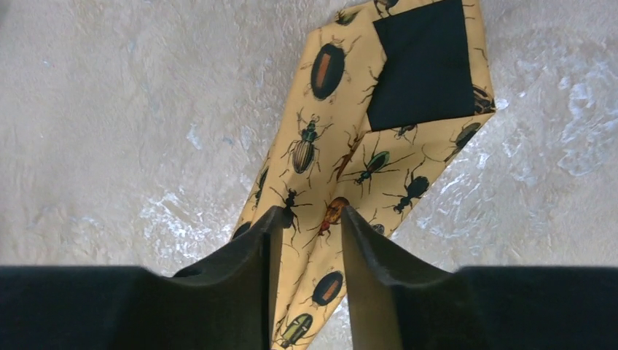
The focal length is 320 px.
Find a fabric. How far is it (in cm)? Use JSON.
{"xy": [389, 106], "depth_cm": 13.7}
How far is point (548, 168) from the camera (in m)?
0.15
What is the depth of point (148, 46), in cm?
15.0
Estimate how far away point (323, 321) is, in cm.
17.6
